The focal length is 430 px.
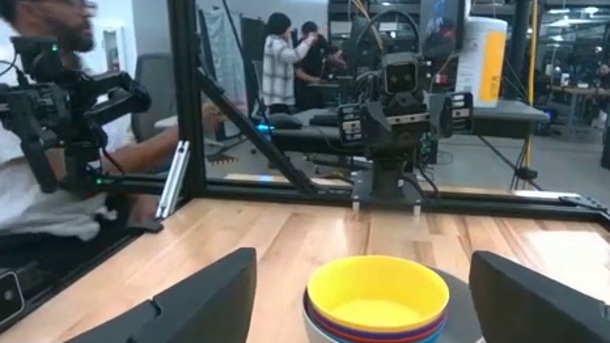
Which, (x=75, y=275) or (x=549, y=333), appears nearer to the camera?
(x=549, y=333)

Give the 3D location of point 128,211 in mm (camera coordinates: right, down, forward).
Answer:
(-332, 77, 823)

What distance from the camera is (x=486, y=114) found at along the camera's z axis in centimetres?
114.2

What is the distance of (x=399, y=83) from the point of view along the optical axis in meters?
0.579

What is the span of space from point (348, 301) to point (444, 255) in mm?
256

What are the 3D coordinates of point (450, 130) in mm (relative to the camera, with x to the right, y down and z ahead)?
(197, -55, 563)

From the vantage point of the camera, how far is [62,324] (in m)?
0.439

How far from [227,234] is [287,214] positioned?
5.23 inches

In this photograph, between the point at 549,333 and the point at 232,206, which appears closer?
the point at 549,333

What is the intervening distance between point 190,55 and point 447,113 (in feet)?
1.608

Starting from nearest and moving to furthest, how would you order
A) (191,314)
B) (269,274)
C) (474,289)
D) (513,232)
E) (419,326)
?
(191,314)
(474,289)
(419,326)
(269,274)
(513,232)

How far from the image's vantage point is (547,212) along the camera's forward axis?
746mm

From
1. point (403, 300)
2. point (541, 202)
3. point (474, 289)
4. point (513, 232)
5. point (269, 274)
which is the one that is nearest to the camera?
point (474, 289)

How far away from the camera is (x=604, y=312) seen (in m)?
0.067

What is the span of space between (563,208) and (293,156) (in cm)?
77.9

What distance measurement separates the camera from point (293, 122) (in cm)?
139.1

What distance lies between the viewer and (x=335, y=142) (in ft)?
4.299

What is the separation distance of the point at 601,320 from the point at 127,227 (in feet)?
2.349

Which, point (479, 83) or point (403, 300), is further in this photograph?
point (479, 83)

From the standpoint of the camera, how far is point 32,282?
47.9 centimetres

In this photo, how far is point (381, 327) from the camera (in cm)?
30.2

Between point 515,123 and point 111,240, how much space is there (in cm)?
102.7

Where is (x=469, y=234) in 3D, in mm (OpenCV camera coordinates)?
(265, 102, 664)
